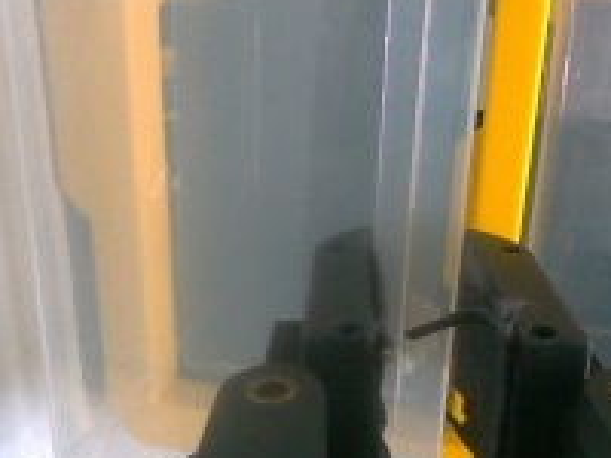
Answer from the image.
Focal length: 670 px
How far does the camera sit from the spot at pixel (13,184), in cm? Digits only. 16.4
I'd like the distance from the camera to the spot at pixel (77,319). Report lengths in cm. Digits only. 18.0
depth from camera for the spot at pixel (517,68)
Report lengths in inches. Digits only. 5.8
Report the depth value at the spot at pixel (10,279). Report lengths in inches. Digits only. 6.5
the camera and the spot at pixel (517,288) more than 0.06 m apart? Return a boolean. true
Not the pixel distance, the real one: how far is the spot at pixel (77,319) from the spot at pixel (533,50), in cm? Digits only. 13.2
